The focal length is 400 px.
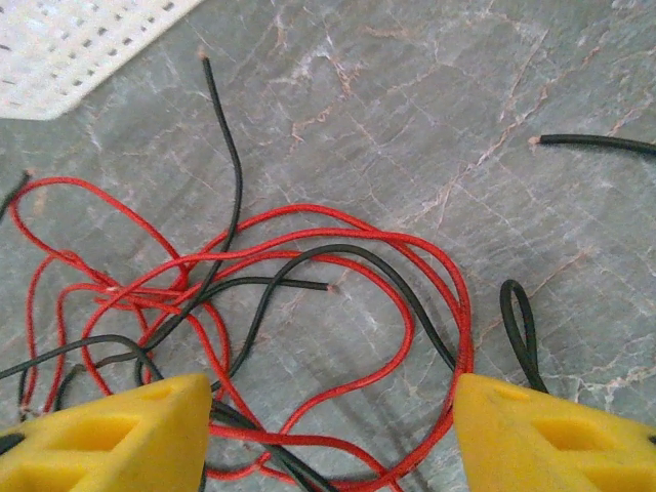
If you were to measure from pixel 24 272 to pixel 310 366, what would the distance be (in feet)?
0.706

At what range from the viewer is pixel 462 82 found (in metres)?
0.156

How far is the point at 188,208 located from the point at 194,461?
0.483 ft

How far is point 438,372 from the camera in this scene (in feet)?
0.494

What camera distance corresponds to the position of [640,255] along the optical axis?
0.128 m

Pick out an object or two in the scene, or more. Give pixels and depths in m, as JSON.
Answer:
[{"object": "table", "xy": [533, 92], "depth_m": 0.146}]

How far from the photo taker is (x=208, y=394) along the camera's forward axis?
0.092 m

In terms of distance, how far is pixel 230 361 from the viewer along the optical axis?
18.9cm

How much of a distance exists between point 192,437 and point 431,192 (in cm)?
11.8

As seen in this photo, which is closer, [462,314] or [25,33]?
[462,314]

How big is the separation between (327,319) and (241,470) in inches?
3.17

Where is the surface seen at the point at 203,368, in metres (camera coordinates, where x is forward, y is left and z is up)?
(0.195, 0.063, -0.062)

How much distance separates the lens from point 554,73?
0.143 meters

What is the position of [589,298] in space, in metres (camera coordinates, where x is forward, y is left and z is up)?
(0.133, -0.086, -0.019)

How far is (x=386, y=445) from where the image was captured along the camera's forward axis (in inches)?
6.14

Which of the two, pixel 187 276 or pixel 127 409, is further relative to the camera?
pixel 187 276

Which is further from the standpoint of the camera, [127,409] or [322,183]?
[322,183]

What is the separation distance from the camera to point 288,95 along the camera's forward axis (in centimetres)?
18.9
